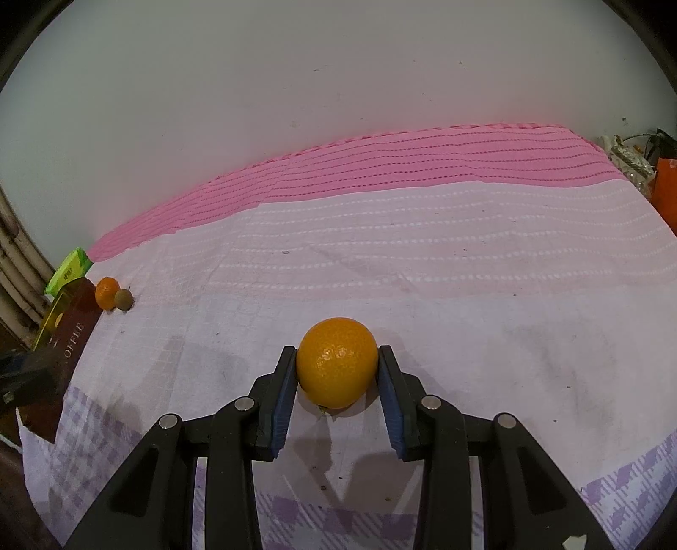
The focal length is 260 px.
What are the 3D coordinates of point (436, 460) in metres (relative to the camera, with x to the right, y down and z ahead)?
(0.025, 0.044, 0.053)

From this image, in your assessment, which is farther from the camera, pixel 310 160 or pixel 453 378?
pixel 310 160

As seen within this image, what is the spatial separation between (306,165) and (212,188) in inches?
6.74

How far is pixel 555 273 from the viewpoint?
4.93 inches

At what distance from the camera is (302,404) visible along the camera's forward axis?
120mm

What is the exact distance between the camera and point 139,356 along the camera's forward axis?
0.171m

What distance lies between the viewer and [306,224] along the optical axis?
0.222 metres

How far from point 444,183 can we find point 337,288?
0.490ft

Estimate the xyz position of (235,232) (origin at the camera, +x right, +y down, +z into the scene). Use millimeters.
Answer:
(-105, -56, 249)

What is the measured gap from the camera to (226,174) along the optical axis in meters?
0.388

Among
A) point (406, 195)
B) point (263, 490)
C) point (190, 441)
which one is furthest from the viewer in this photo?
point (406, 195)

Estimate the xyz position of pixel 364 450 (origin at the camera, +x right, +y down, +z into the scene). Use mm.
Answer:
(12, 72, 99)

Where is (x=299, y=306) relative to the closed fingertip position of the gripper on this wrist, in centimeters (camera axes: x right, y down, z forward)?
(-2.5, -2.5, 3.4)

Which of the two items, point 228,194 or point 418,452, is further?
point 228,194

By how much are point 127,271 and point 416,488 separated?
415 millimetres

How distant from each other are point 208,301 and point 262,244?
6.8cm

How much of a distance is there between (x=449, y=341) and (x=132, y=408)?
0.734 feet

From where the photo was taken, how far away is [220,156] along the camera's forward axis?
37.0 cm

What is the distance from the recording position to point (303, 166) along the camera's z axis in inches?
12.26

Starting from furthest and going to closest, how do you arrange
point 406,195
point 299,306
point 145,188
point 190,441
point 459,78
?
point 145,188
point 459,78
point 406,195
point 299,306
point 190,441

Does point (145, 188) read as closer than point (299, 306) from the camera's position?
No

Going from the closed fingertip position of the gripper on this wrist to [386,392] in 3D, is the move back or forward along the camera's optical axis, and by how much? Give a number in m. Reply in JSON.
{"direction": "back", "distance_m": 0.036}

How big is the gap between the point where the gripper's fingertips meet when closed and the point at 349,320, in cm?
2.7

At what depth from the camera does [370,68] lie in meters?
0.254

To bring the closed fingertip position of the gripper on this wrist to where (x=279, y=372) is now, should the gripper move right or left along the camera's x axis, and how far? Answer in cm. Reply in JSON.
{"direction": "left", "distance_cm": 2.4}

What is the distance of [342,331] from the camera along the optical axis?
0.107 m

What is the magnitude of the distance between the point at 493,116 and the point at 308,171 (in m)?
0.286
